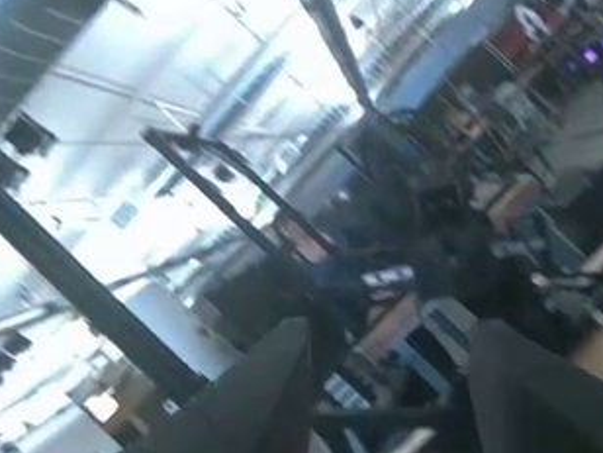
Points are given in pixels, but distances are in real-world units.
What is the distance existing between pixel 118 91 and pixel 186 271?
4.152 feet

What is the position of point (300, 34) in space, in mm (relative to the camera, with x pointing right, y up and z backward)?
(0, 1206, -4092)

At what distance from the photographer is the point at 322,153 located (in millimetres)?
4357

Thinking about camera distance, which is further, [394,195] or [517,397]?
[394,195]

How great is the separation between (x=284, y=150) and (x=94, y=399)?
2233mm

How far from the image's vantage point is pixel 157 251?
14.208ft

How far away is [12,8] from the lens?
2.627 metres

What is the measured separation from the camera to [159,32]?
3.478 m

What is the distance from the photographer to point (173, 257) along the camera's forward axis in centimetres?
432.5

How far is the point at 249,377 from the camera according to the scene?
8.0 cm

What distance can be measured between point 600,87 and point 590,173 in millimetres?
2531

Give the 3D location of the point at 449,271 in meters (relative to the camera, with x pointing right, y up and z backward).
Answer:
(0.146, -0.044, -0.624)

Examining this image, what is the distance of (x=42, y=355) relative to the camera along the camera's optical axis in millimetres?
4591

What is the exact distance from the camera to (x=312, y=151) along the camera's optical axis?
171.35 inches

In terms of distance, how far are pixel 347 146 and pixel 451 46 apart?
1.117 metres

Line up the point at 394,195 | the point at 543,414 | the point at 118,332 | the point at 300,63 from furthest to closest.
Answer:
the point at 300,63, the point at 118,332, the point at 394,195, the point at 543,414

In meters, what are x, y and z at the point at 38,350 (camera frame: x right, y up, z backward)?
(-1.832, -0.864, -4.586)

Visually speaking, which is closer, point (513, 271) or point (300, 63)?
point (513, 271)

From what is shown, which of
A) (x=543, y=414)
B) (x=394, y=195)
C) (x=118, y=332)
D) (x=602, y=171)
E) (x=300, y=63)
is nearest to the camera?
(x=543, y=414)

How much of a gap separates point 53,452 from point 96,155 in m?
2.146

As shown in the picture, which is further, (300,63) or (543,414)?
(300,63)

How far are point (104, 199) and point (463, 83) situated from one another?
2614 mm

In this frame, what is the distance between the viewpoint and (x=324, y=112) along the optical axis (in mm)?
4366
